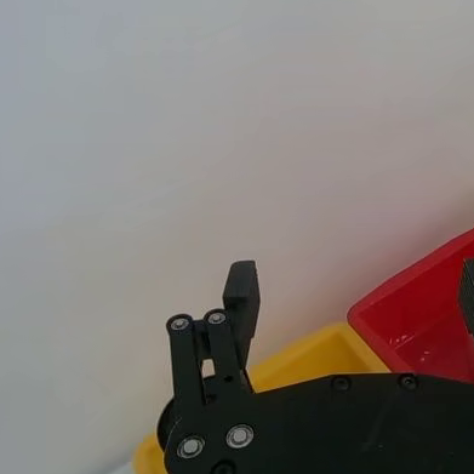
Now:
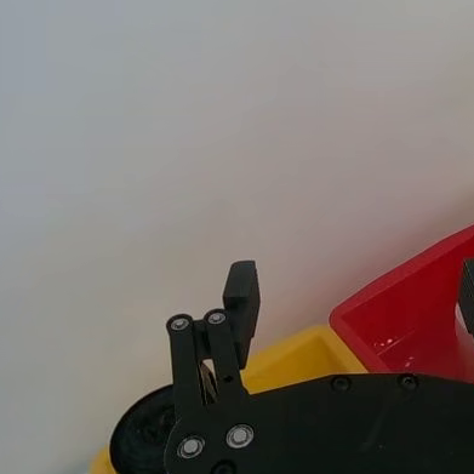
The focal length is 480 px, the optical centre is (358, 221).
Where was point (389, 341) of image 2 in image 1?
[404, 337]
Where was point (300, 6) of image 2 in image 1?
[313, 27]
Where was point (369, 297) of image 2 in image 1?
[384, 296]
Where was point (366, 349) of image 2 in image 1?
[383, 345]
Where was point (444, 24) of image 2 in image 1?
[449, 36]
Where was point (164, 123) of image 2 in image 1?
[191, 139]
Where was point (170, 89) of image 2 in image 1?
[196, 108]
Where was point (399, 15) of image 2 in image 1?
[406, 29]
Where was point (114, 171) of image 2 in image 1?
[147, 186]
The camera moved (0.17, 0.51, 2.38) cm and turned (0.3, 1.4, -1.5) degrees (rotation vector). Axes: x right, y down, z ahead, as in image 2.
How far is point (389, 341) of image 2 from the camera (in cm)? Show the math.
Same point in image 1: (404, 337)
Lens distortion: small
With the camera's turn undone = (404, 337) rotated by (-0.3, -1.4, 1.5) degrees = (389, 340)
Shift in y = 340 - 341 = -1 px, too small to triangulate
Depth: about 41.1 cm
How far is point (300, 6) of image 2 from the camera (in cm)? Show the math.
Same point in image 1: (313, 27)
Lens distortion: small
With the camera's turn undone = (313, 27) rotated by (-0.3, -1.4, 1.5) degrees = (306, 28)
Shift in y = 28 - 6 = 22 px
Pixels from centre = 28 - 221 = -193 px
Depth = (focal length * move down - pixels from centre * move ahead) / shift = (480 * 0.51 - (-193) * 2.38) / 22 = (244.8 - (-459.34)) / 22 = 704.14 / 22 = 32.0 cm
